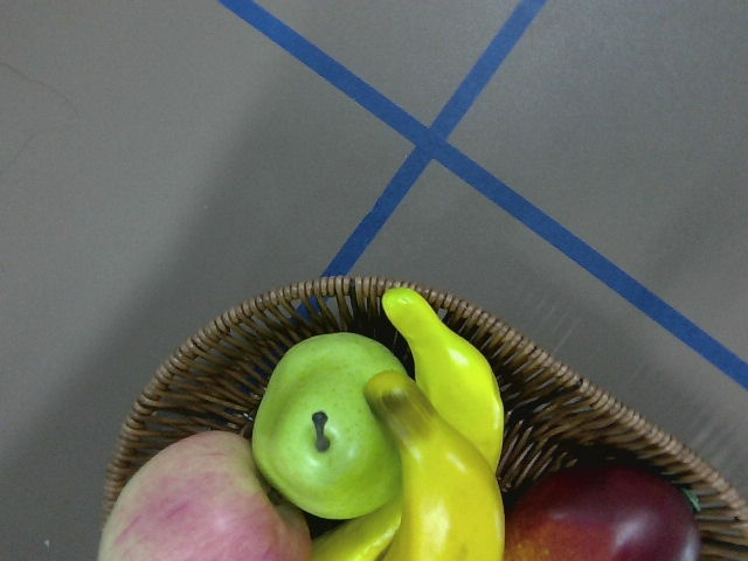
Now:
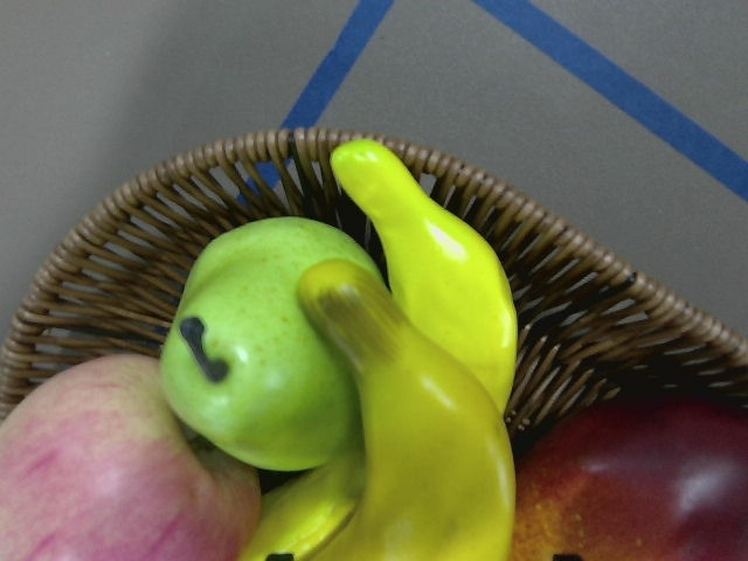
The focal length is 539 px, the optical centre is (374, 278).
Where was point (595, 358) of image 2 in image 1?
[558, 436]
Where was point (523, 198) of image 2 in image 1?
[507, 326]
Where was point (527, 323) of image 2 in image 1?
[509, 409]
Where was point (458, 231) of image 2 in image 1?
[465, 350]
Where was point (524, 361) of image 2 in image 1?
[507, 438]
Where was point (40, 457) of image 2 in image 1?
[176, 505]
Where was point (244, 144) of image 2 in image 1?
[320, 285]
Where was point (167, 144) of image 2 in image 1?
[245, 271]
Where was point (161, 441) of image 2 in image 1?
[257, 495]
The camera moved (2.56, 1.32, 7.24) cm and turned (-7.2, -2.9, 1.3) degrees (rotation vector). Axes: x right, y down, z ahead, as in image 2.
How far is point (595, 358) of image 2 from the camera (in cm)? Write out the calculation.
Match in image 1: (558, 436)
Lens distortion: small
With the camera's turn undone = (558, 436) rotated by (7.2, 2.9, -1.3) degrees = (586, 362)
Parallax in x = 586 - 595 = -9 px, too small to triangulate
Estimated depth ≈ 18.4 cm
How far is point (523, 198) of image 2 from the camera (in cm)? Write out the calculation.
Match in image 1: (507, 326)
Lens distortion: small
With the camera's turn undone = (507, 326) rotated by (7.2, 2.9, -1.3) degrees = (536, 255)
Parallax in y = 255 - 198 = 57 px
Pixels from centre = 255 - 278 = -23 px
Depth = (focal length × move down - pixels from centre × move ahead) / parallax = (539 × 1.32 - (-23) × 7.24) / 57 = (711.48 - (-166.52)) / 57 = 878 / 57 = 15.4 cm
